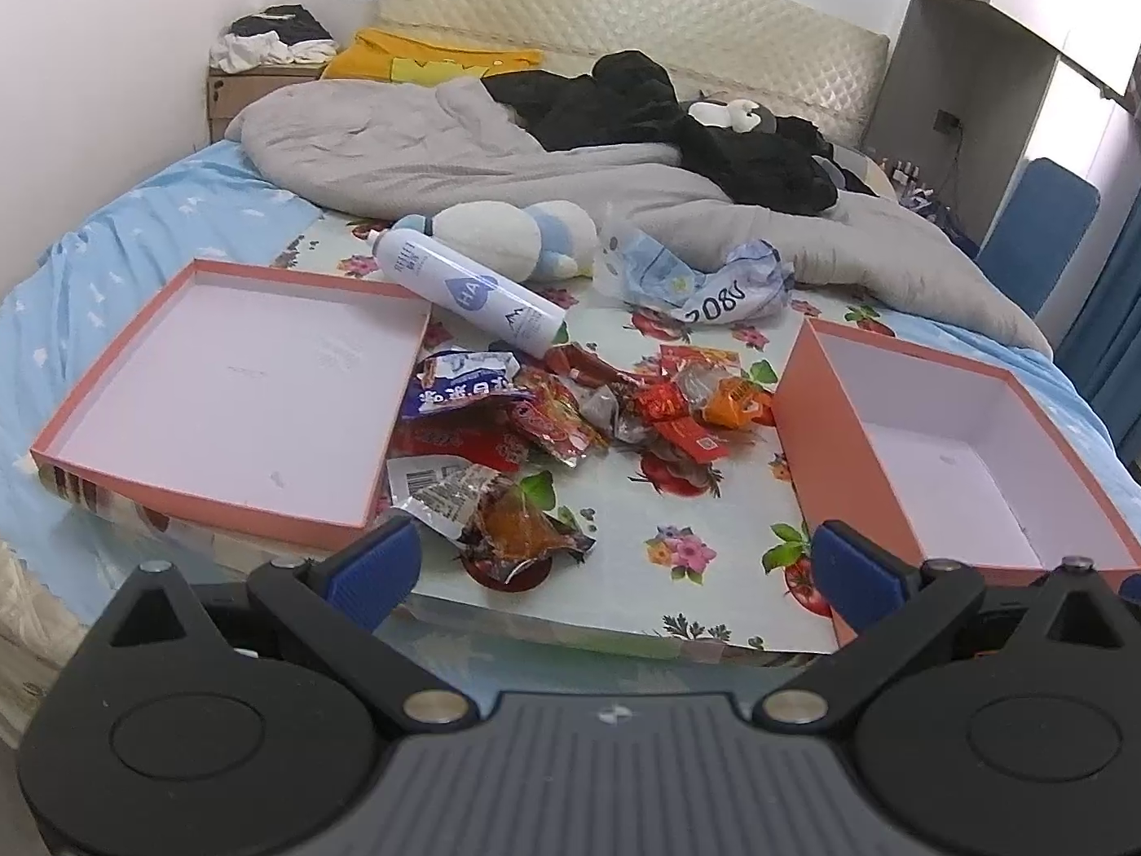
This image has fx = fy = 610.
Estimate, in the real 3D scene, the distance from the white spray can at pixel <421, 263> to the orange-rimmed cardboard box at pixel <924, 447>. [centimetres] roughly 62.3 centimetres
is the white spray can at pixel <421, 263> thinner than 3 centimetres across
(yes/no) no
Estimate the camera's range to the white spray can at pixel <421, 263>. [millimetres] roughly 601 millimetres
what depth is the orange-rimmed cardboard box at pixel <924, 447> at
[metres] roughly 0.684 metres
